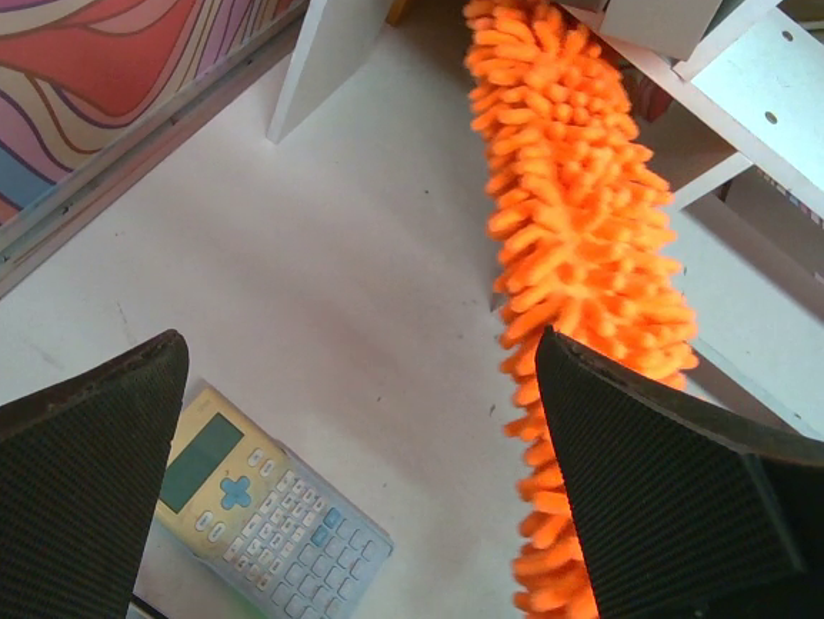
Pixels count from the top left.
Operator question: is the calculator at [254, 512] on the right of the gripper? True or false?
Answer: false
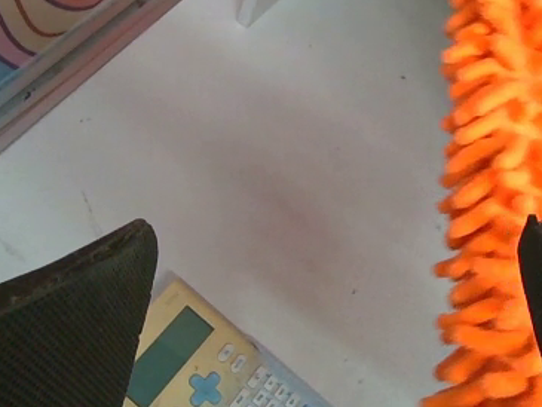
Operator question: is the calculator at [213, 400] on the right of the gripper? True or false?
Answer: false
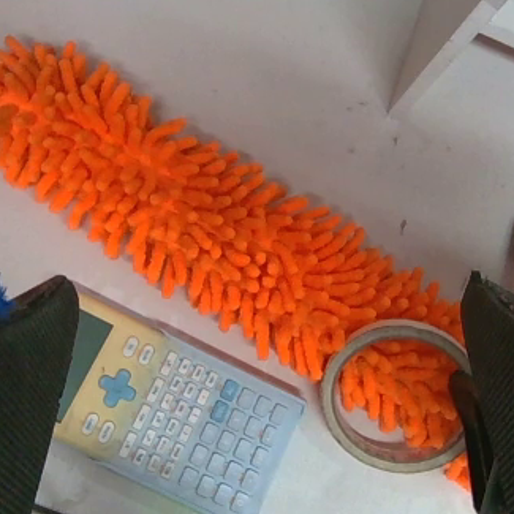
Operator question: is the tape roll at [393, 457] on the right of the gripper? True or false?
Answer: true
